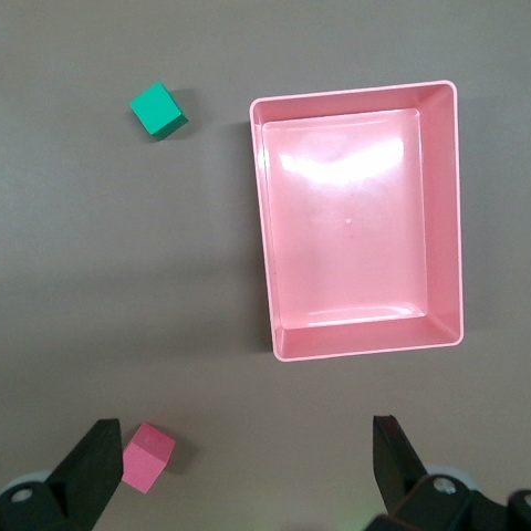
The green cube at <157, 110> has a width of 0.052 m.
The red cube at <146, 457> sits 0.609 m from the camera.
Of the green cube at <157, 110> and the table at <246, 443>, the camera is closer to the green cube.
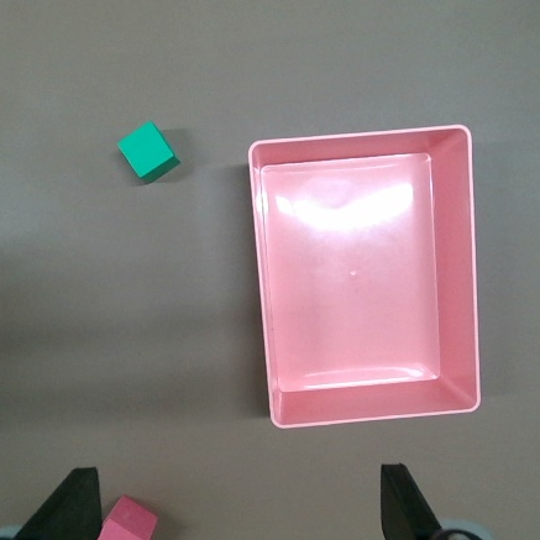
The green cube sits 0.557 m from the camera.
